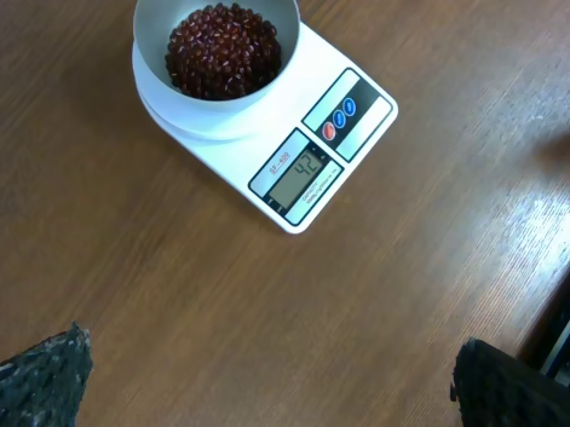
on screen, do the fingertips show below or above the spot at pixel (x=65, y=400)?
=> above
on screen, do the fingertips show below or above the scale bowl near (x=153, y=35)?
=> below
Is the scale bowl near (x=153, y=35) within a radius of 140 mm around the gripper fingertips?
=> no
